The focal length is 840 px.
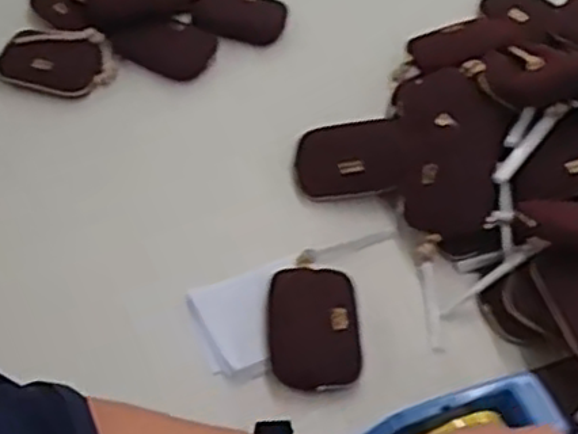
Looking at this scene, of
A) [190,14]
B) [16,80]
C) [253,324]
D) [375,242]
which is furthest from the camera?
[190,14]

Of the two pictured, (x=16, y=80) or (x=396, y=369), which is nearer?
(x=396, y=369)

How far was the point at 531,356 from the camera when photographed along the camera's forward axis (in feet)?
2.541

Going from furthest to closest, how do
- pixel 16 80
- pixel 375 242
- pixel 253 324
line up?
pixel 16 80 > pixel 375 242 > pixel 253 324

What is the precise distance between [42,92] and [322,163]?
33.6 cm

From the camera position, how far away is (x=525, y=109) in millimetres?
885

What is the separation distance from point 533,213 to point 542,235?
0.085ft

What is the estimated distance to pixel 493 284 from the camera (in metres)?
0.797

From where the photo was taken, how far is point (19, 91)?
0.945 metres

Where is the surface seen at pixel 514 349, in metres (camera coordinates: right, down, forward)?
(0.205, 0.121, 0.782)

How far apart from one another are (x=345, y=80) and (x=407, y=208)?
0.194 metres

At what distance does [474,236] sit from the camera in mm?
841

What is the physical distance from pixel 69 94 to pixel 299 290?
38.3 centimetres

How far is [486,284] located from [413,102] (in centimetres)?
23.2

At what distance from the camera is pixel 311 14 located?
3.510 feet

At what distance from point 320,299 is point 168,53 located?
396 mm

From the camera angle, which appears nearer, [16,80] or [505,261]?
[505,261]

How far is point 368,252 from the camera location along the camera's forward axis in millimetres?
847

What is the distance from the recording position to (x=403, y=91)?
3.100ft

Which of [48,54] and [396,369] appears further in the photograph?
[48,54]

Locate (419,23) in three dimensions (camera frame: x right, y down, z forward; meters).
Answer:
(0.161, -0.239, 1.048)

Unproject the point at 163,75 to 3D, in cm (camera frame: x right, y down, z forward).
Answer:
(-15.0, -17.0, 99.7)

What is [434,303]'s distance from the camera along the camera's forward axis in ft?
2.679
